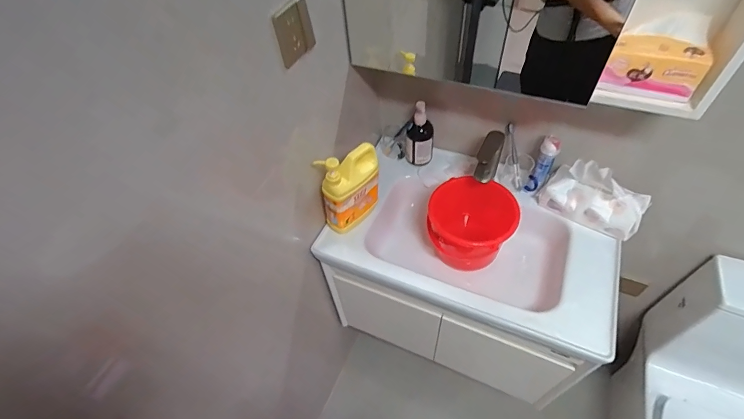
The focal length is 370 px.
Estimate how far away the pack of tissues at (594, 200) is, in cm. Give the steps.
Opposite edges: (549, 179), (641, 221)
Actual size parallel to the image plane ~ 24.1 cm
Size in the image = sqrt((641 - 549)**2 + (221 - 179)**2) = 101 px
Distance = focal length * actual size / size in the image = 370 * 24.1 / 101 = 88.3 cm
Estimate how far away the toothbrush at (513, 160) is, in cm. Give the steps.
Opposite edges: (508, 123), (517, 190)
Actual size parallel to the image plane ~ 18.0 cm
Size in the image = sqrt((517 - 508)**2 + (190 - 123)**2) = 68 px
Distance = focal length * actual size / size in the image = 370 * 18.0 / 68 = 97.9 cm
